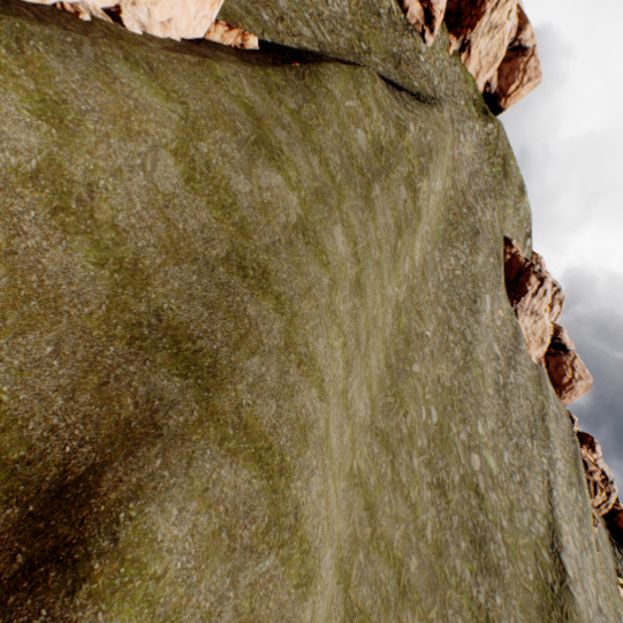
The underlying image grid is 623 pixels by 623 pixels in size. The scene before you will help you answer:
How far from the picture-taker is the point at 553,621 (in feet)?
76.4

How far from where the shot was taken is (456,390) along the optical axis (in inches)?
1064

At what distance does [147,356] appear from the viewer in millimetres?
8351

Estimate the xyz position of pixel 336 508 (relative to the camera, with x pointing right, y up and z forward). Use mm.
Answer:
(876, -6584, 12049)

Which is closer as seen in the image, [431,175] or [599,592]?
[431,175]

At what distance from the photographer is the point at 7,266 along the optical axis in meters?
7.33

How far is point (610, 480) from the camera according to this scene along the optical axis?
51006mm

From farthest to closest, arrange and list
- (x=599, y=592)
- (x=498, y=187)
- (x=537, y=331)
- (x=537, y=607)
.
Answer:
(x=498, y=187) → (x=537, y=331) → (x=599, y=592) → (x=537, y=607)

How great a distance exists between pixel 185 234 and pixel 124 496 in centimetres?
628

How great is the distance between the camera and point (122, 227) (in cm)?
895

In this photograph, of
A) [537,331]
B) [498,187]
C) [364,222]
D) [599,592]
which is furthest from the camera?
[498,187]

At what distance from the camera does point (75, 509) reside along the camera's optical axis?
21.3ft

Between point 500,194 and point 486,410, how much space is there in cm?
3912

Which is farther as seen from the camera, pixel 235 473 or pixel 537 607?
pixel 537 607

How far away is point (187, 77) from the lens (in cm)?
1170

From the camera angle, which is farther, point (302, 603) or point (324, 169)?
point (324, 169)

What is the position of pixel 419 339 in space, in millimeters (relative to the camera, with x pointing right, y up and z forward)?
(7427, -1908, 24643)

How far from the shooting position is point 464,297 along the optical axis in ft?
109

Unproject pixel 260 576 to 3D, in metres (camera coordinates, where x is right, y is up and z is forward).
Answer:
(-1.15, -6.11, 8.36)

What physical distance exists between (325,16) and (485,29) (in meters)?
34.5

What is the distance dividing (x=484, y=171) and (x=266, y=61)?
149 feet

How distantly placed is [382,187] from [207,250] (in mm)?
13444

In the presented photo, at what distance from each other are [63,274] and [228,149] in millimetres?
6191
